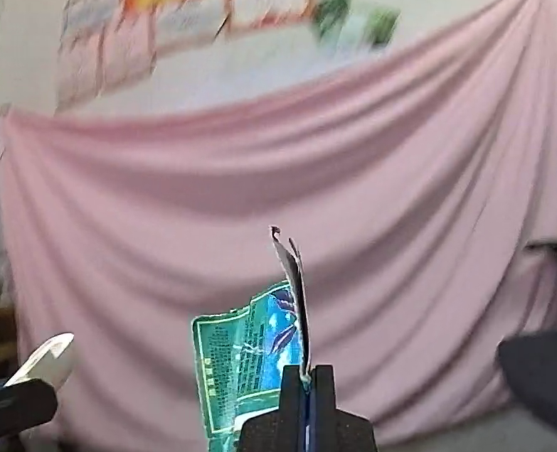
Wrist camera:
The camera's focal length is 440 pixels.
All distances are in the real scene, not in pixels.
(1) Say how far pixel [129, 436] is from pixel [29, 417].
Solution: 1148 millimeters.
(2) What is the direct line distance between pixel [159, 288] and pixel [88, 379]?
Solution: 361 millimeters.
(3) Work out how far pixel [129, 436] is from the camera's viewpoint.
Solution: 1094 millimeters.
(4) How far is pixel [402, 146] to pixel [117, 158]?
Solution: 790 millimeters.
(5) How far into the scene is pixel [88, 379], counting from the camera?
Solution: 1131 millimeters.
(6) Find the depth of pixel [29, 417].
Solution: 131 millimeters.
(7) Along the viewing direction, how far away is pixel [159, 288]?
Solution: 1131 millimeters.
